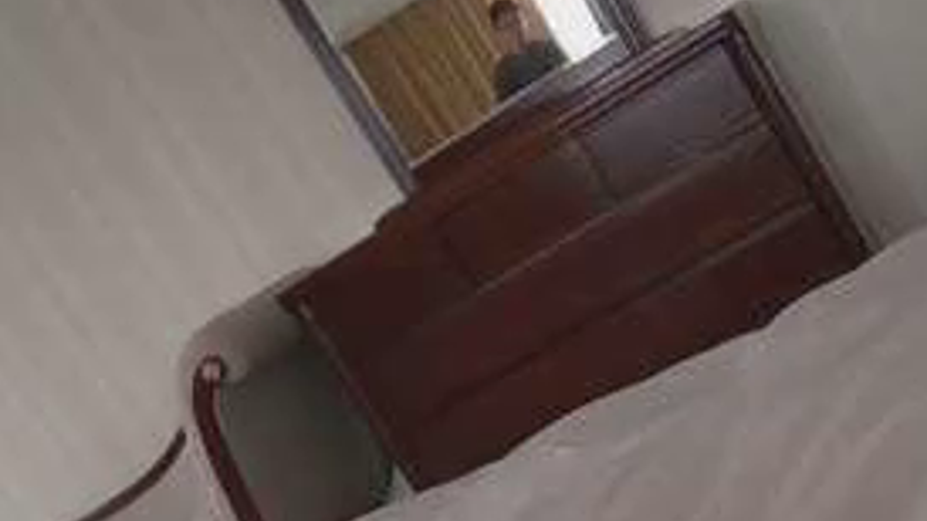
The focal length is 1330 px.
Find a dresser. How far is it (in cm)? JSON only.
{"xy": [634, 214], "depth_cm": 276.2}
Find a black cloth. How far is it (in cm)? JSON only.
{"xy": [529, 62], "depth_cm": 312.2}
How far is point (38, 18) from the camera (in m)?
3.270
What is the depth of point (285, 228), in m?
3.374
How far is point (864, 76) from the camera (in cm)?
305.9
